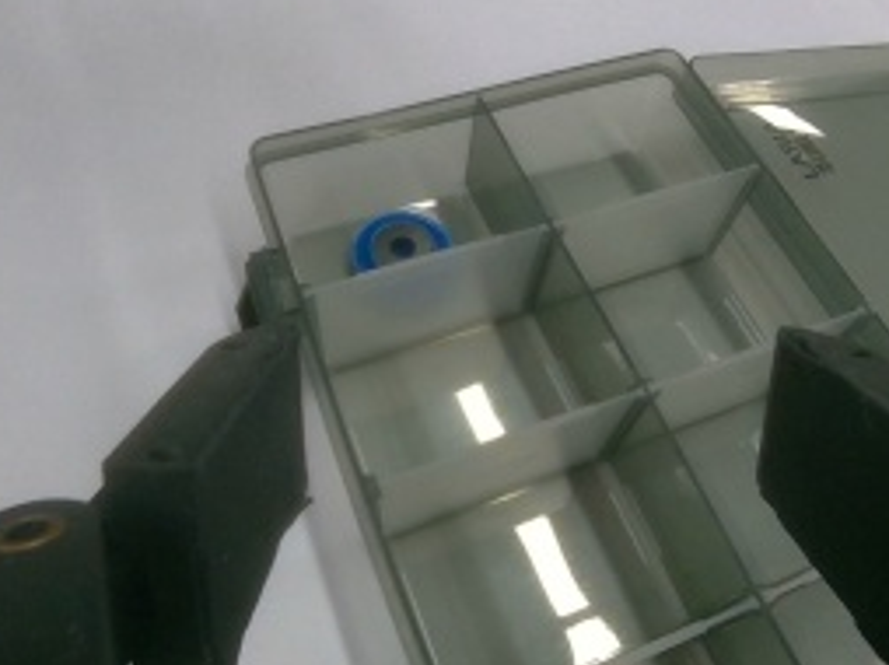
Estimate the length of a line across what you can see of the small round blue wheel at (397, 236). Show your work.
Physical size ≈ 2.7 cm
Edges: (352, 249), (439, 224)
Size in pixels = √((439 − 352)² + (249 − 224)²) = 91 px
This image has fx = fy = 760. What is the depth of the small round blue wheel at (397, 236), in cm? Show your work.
Distance from the camera = focal length × physical size ÷ size in pixels = 760 × 2.7 ÷ 91 = 22.5 cm
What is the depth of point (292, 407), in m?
0.093
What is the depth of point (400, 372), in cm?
21.1
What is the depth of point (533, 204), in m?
0.198
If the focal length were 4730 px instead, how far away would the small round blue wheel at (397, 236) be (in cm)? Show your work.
Distance from the camera = focal length × physical size ÷ size in pixels = 4730 × 2.7 ÷ 91 = 140.3 cm
